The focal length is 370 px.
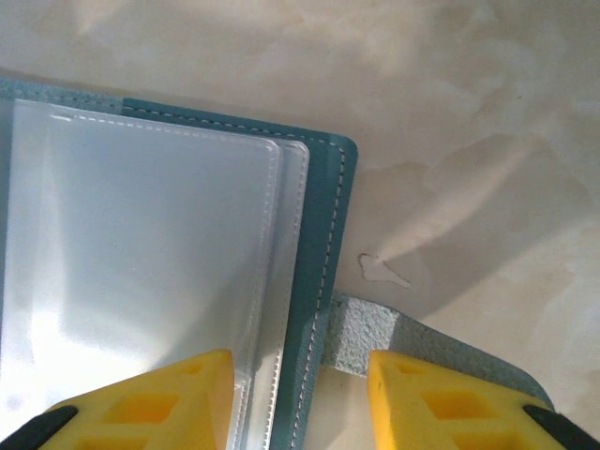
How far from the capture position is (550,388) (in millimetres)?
110

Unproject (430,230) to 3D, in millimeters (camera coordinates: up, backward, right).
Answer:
(0, -100, 36)

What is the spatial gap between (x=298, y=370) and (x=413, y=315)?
0.036m

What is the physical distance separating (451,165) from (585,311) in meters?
0.060

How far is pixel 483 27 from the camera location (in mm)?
93

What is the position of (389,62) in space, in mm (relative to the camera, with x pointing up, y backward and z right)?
(42, -93, 23)

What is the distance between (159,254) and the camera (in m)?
0.093

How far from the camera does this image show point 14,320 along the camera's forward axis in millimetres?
96

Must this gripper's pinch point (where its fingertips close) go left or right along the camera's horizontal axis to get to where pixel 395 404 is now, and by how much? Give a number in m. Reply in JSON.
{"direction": "right", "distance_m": 0.017}

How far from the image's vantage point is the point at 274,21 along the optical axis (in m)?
0.090

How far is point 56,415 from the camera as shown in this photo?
0.199ft

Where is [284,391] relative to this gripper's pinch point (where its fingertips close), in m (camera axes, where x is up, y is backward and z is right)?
(-0.009, -0.008, -0.005)

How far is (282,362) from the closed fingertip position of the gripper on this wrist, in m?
0.008

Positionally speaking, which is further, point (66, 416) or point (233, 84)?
point (233, 84)

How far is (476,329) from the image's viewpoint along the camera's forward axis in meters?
0.106

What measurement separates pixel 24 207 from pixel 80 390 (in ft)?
0.167

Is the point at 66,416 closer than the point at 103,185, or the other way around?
the point at 66,416

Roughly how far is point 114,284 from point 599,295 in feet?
0.442

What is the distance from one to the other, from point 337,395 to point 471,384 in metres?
0.045

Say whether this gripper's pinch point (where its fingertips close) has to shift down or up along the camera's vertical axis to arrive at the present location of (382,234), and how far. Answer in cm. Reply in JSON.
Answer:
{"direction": "up", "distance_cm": 3.4}

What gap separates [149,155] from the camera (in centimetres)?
8.9

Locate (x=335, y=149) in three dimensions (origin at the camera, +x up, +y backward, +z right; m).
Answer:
(0.020, -0.092, 0.009)

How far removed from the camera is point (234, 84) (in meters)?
0.092

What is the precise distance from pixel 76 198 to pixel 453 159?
0.097 m

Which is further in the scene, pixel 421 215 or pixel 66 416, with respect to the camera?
pixel 421 215
